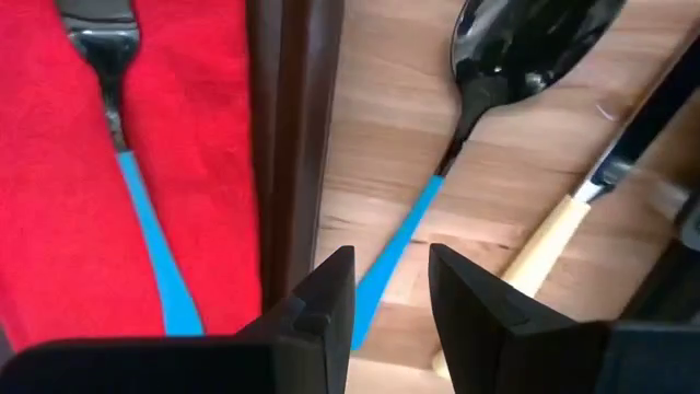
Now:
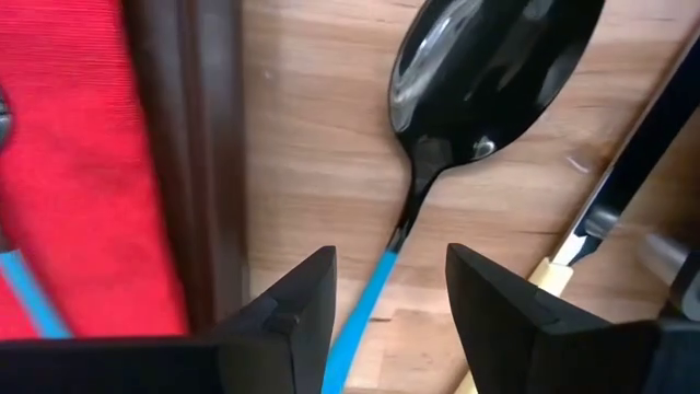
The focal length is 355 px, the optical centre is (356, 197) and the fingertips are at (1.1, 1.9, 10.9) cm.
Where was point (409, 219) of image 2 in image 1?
[454, 153]
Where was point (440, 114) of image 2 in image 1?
[492, 58]
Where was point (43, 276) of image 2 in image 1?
[148, 177]
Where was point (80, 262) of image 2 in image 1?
[181, 166]
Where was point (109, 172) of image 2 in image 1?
[215, 88]
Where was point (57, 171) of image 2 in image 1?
[172, 86]
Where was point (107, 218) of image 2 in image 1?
[209, 129]
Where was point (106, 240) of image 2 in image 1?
[206, 147]
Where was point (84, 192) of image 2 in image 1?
[192, 104]
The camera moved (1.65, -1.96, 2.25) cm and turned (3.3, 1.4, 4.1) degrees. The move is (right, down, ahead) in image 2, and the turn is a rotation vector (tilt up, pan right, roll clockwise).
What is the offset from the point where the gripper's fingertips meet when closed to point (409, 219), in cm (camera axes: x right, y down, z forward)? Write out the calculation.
Same point in image 1: (454, 153)
Lens distortion: small
With the camera's turn undone = (454, 153) rotated by (-3.3, -1.4, -4.1) degrees = (442, 167)
Disparity in y = 167 - 219 = -52 px
Pixels from centre = 167 - 197 = -30 px
Depth = (focal length * move down - pixels from centre * move ahead) / disparity = (355 * (-1.96) - (-30) * 2.25) / (-52) = (-695.8 - (-67.5)) / (-52) = -628.3 / (-52) = 12.1 cm
Right of the camera = (x - centre x) * depth / focal length = (409 - 356) * 12.1 / 355 = 1.8 cm
Down from the camera = (y - centre y) * depth / focal length = (219 - 197) * 12.1 / 355 = 0.7 cm
From the fingertips = (right, down, depth) - fingertips = (1.8, 0.7, 12.1) - (1.1, 1.9, 10.9) = (0.7, -1.2, 1.2) cm
Between the fingers? maybe
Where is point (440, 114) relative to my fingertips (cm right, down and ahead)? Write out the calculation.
Same point in image 1: (492, 58)
Lens distortion: small
With the camera's turn undone = (492, 58) rotated by (-3.3, -1.4, -4.1) degrees = (470, 73)
Disparity in y = 73 - 114 = -41 px
Pixels from centre = 73 - 197 = -124 px
Depth = (focal length * move down - pixels from centre * move ahead) / disparity = (355 * (-1.96) - (-124) * 2.25) / (-41) = (-695.8 - (-279)) / (-41) = -416.8 / (-41) = 10.2 cm
Right of the camera = (x - centre x) * depth / focal length = (440 - 356) * 10.2 / 355 = 2.4 cm
Down from the camera = (y - centre y) * depth / focal length = (114 - 197) * 10.2 / 355 = -2.4 cm
From the fingertips = (right, down, depth) - fingertips = (2.4, -2.4, 10.2) - (1.1, 1.9, 10.9) = (1.3, -4.3, -0.7) cm
Between the fingers? no
